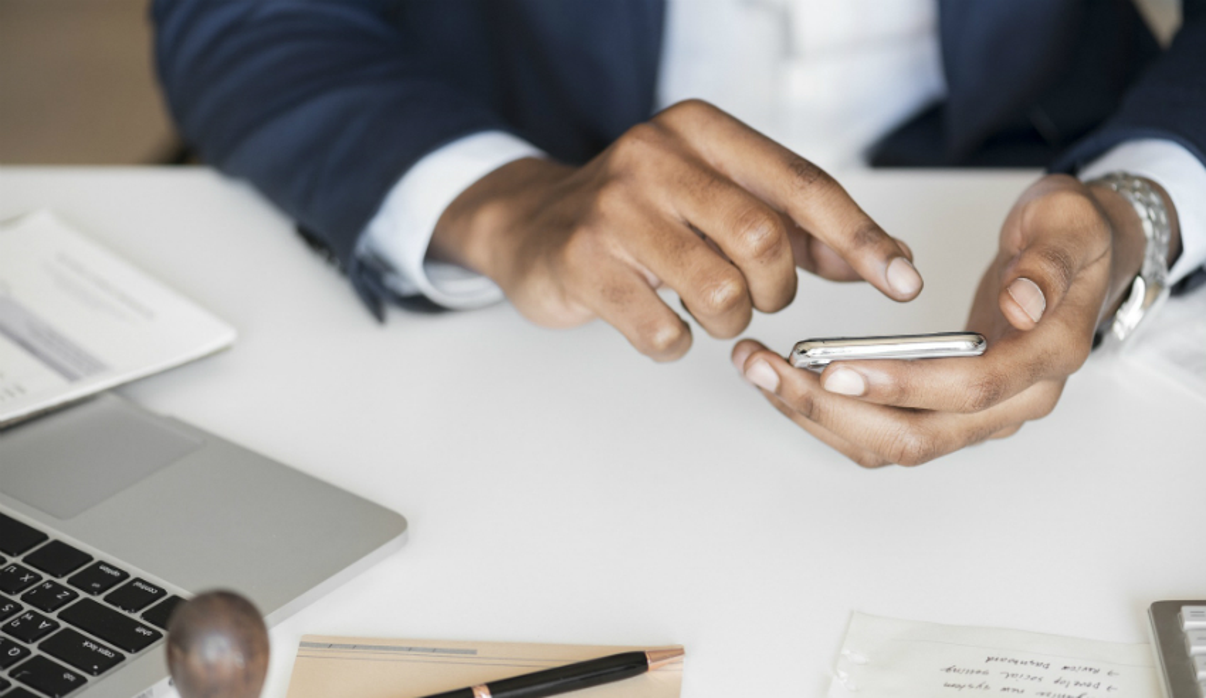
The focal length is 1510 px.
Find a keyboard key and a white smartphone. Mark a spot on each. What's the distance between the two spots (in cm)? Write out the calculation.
Keyboard key: pixel (109, 626), depth ≈ 48.1 cm
White smartphone: pixel (886, 348), depth ≈ 50.6 cm
Difference in the image plane ≈ 26.8 cm
Depth difference = 50.6 - 48.1 = 2.5 cm
Straight-line distance = sqrt(difference in the image plane^2 + depth difference^2) = sqrt(26.8^2 + 2.5^2) = 26.9 cm
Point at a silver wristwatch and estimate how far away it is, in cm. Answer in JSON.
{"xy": [1152, 257], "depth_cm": 63.0}
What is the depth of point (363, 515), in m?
0.538
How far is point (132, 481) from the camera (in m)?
0.552
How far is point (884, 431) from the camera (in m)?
0.539
